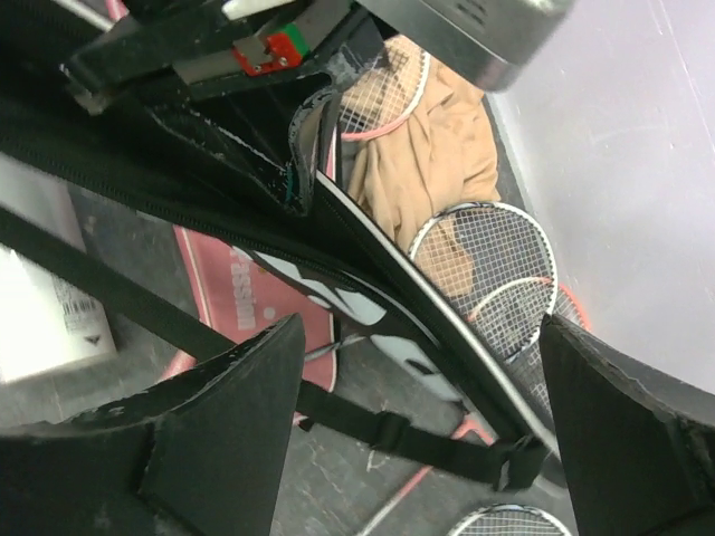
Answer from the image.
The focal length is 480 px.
Input: Cropping in from just one edge, from which edge, top or bottom, would the white racket at (382, 97) survive longer than the strap at (435, 449)?
Output: bottom
Input: With one ping from a sonar on the camera, would it pick up the echo off the white racket at (382, 97) before the one off the strap at (435, 449)?
Output: no
Input: If the white racket at (382, 97) and the white tube at (44, 318) traded places, would the white racket at (382, 97) end up to the right or left of the white tube at (44, 318)?
Output: left
Input: With the camera held level facing north, which way from centre lies the white tube at (44, 318), east or west?
Output: west
Input: Trimming the image upward from its lower edge, which of the strap at (435, 449) or the white racket at (382, 97) is the first to be trimmed off?
Output: the strap
